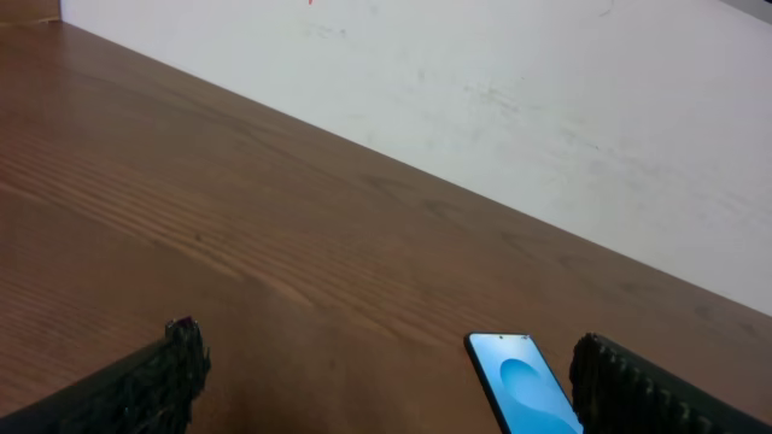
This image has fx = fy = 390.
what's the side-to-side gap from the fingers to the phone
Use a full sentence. To line the gripper up with the phone, it needs to move 11.0 centimeters to the right.
